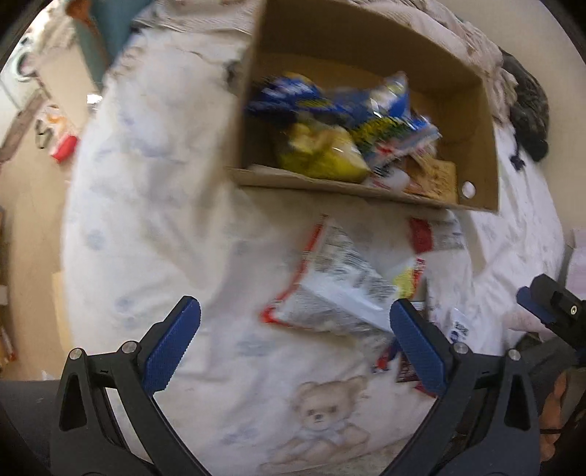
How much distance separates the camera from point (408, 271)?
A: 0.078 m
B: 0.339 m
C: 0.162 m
C: 0.162 m
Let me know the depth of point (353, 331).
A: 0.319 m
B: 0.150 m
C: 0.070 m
B: 0.150 m
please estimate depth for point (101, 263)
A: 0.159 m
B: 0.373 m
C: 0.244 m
A: 0.159 m
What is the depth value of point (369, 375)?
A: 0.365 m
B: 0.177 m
B: 0.177 m
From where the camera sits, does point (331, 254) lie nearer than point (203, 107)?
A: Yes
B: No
A: Yes
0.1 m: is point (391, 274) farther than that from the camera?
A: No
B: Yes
B: Yes
